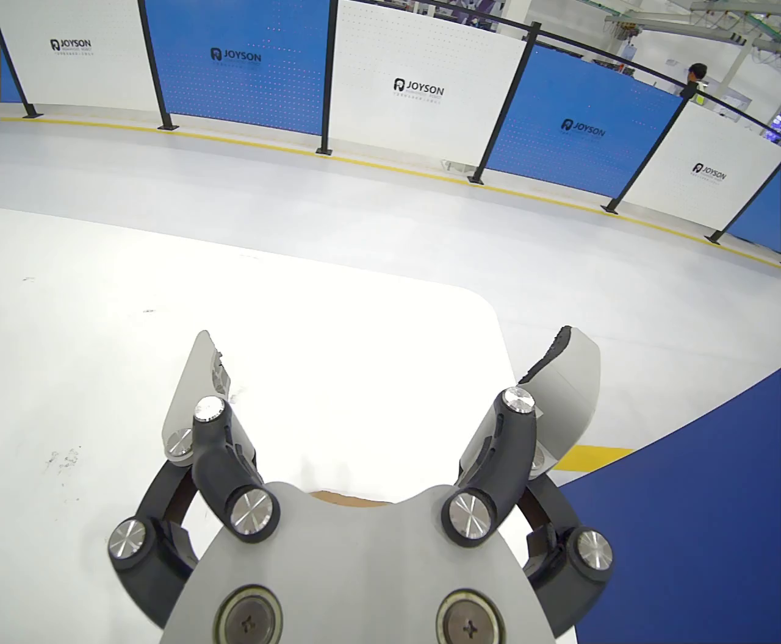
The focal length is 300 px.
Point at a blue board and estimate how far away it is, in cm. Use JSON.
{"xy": [245, 61], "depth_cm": 210.7}
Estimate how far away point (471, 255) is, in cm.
186.1
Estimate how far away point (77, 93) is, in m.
2.208
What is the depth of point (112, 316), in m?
0.316
